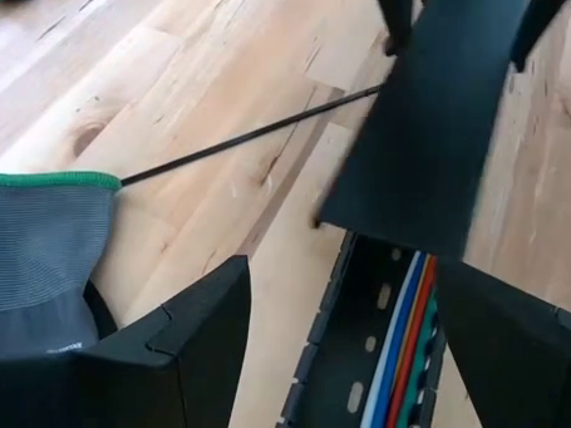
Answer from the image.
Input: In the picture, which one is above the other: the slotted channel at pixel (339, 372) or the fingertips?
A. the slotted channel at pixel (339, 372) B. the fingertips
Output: B. the fingertips
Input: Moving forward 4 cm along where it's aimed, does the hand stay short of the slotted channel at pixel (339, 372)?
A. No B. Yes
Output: B. Yes
